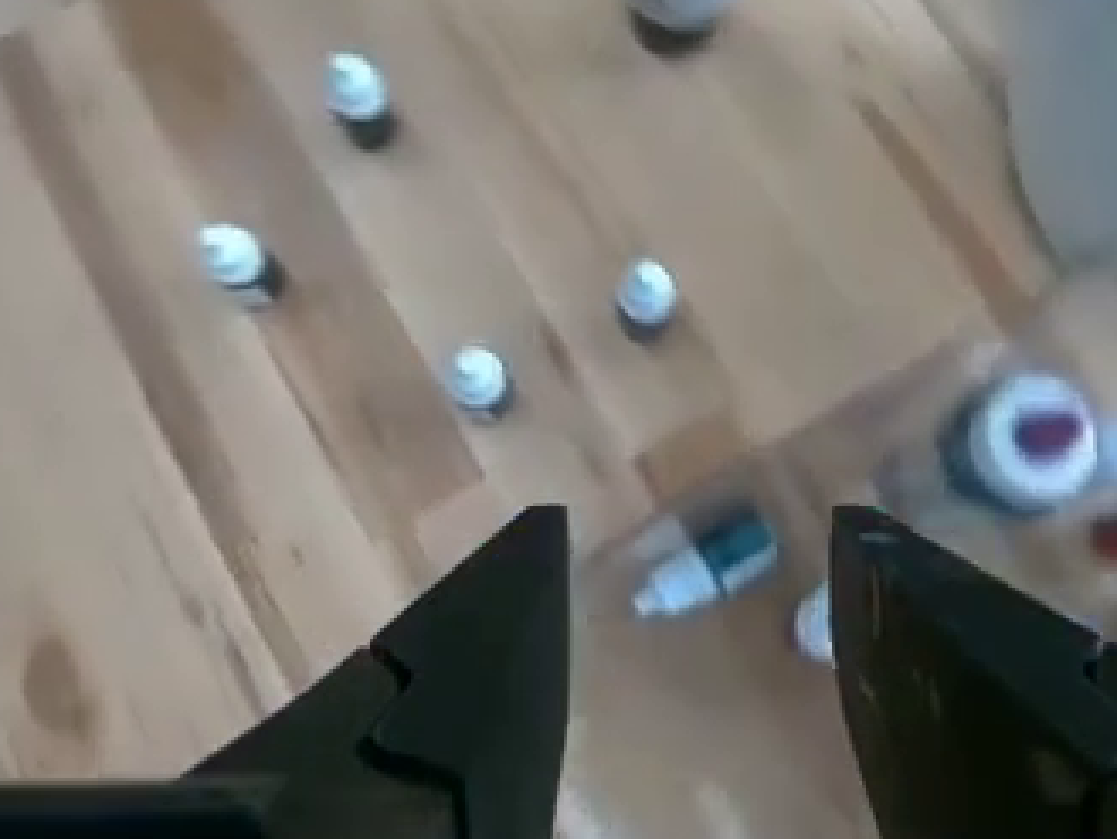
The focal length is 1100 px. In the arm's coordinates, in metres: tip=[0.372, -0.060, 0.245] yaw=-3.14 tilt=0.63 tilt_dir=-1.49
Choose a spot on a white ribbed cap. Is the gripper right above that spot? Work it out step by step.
White ribbed cap: pixel (229, 242)
Going straight down, the gripper lands at: (681, 627)
Gap right in the picture: about -0.140 m
Gap up in the picture: about 0.114 m
Picture right, in the arm's axes = (cos(yaw), sin(yaw)) = (cos(-3.14), sin(-3.14)) = (-1.000, -0.002)
Picture up, in the arm's axes = (-sin(yaw), cos(yaw)) = (0.002, -1.000)
Move = gap right * picture right + gap up * picture up = -0.140 * (-1.000, -0.002) + 0.114 * (0.002, -1.000) = (0.140, -0.114) m
New position = tip + move = (0.372, -0.060) + (0.140, -0.114) = (0.512, -0.174) m
Length of the move = sqrt(0.140^2 + (-0.114)^2) = 0.181 m
Lined up (within 0.02 m)? 0.181 >= 0.02, so no
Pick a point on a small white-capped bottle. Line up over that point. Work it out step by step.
Small white-capped bottle: pixel (358, 96)
Going straight down, the gripper lands at: (681, 627)
Gap right in the picture: about -0.103 m
Gap up in the picture: about 0.165 m
Picture right, in the arm's axes = (cos(yaw), sin(yaw)) = (cos(-3.14), sin(-3.14)) = (-1.000, -0.002)
Picture up, in the arm's axes = (-sin(yaw), cos(yaw)) = (0.002, -1.000)
Move = gap right * picture right + gap up * picture up = -0.103 * (-1.000, -0.002) + 0.165 * (0.002, -1.000) = (0.103, -0.165) m
New position = tip + move = (0.372, -0.060) + (0.103, -0.165) = (0.475, -0.225) m
Length of the move = sqrt(0.103^2 + (-0.165)^2) = 0.195 m
Lined up already (within 0.02 m)? 0.195 >= 0.02, so no
